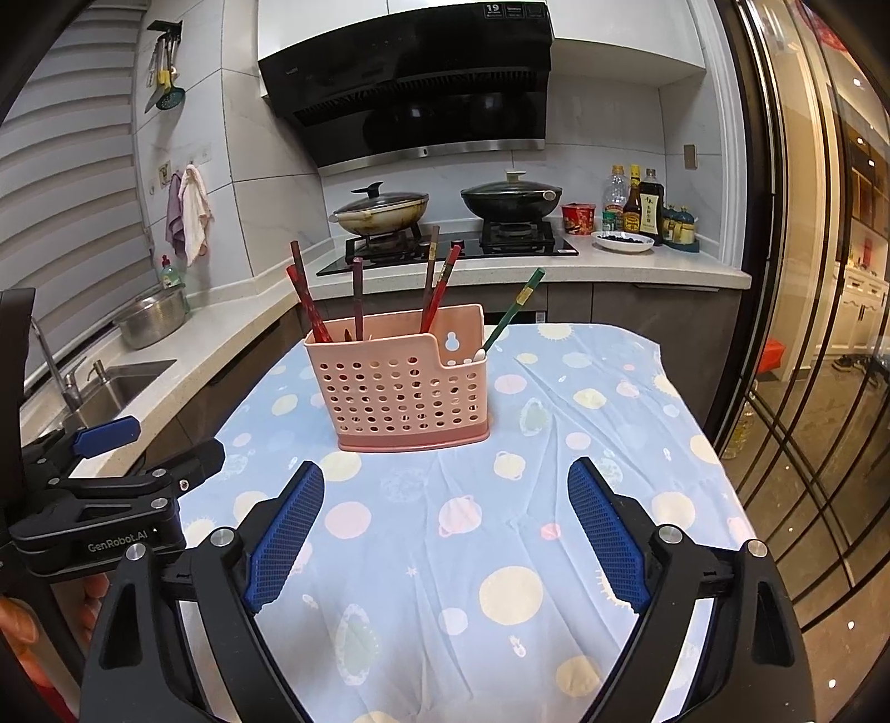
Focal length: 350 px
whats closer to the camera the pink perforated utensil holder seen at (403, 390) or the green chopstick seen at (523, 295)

green chopstick

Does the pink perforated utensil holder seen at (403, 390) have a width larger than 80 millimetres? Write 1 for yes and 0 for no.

1

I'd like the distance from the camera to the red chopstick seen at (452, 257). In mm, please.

340

